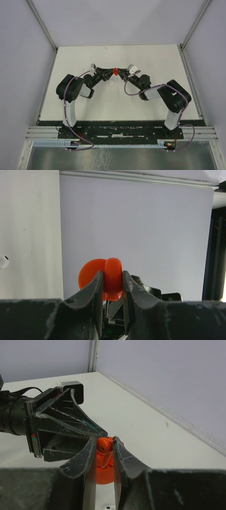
### Guess how far the red earbud located at [104, 444] is from the lens. (Unit: cm)
14.1 cm.

### Is it the case that the spot at pixel [27, 372] lies farther from the camera than the spot at pixel [195, 412]?
Yes.

### How far does the spot at pixel [108, 393] sit from the red earbud located at [104, 444]? (Unit: cm)
50.8 cm.

### The spot at pixel [108, 393] is how far from the camera? (Unit: cm)
62.7 cm.

### What's the range from the camera to the spot at pixel [88, 394]? (Unit: cm)
58.4 cm.

### Range to the spot at pixel [142, 496]? (Unit: cm)
4.6 cm.

